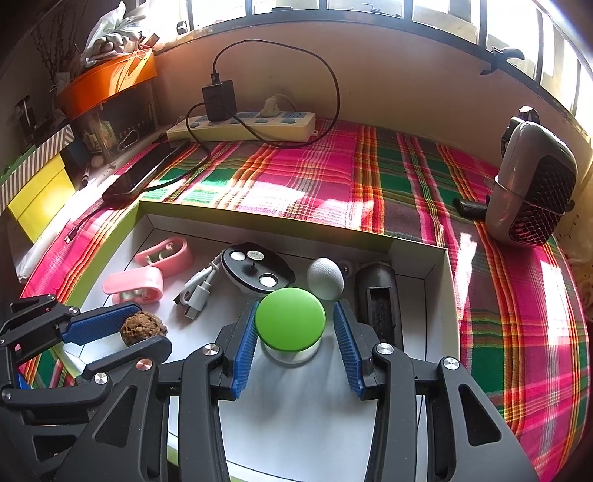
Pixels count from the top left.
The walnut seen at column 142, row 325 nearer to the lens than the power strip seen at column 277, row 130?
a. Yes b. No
a. Yes
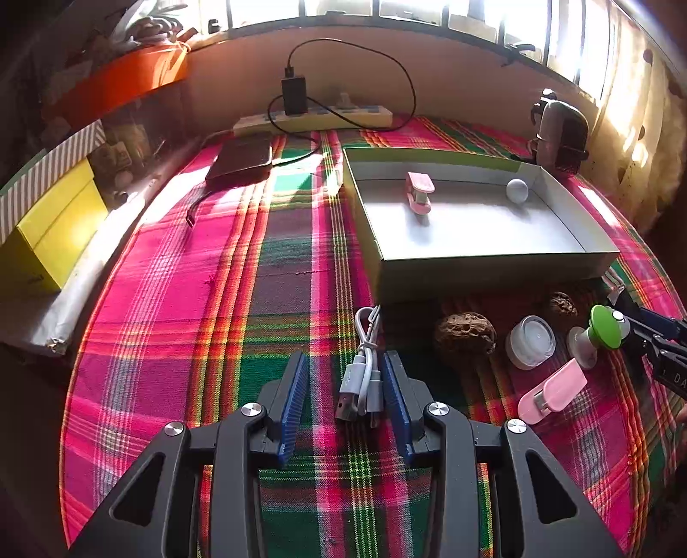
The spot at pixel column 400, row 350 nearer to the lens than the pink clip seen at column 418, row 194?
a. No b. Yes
b. Yes
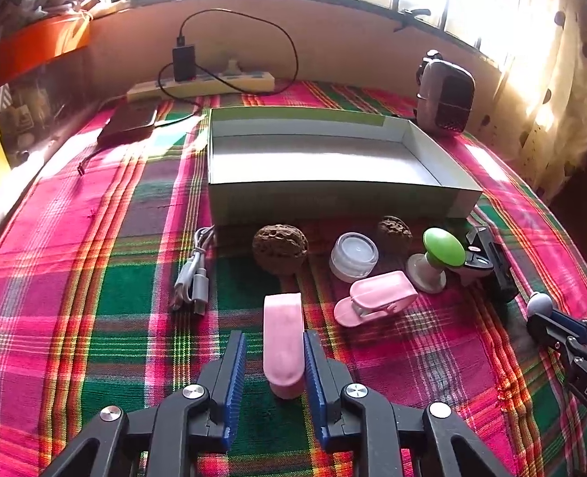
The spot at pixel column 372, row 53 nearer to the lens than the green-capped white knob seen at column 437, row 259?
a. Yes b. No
b. No
